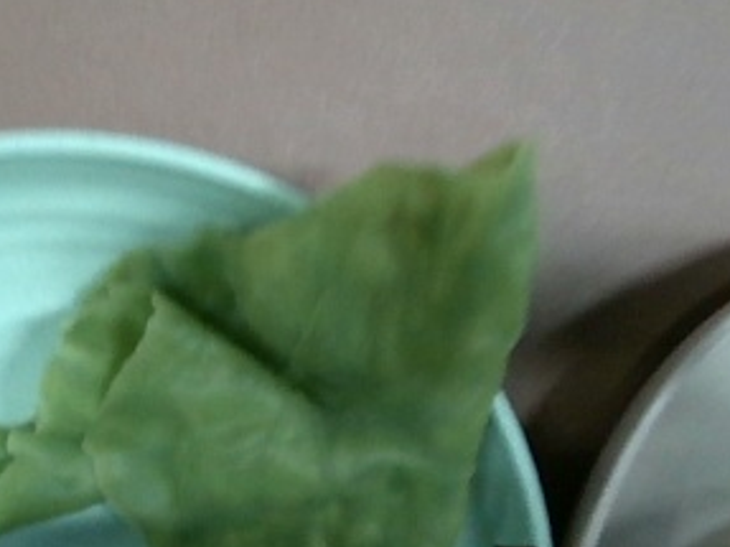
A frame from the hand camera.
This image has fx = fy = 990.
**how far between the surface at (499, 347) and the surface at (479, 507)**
2.1 inches

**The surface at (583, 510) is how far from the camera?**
8.8 inches

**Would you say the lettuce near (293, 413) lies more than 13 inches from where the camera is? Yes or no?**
No

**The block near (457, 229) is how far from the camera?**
I don't see any block in this image.

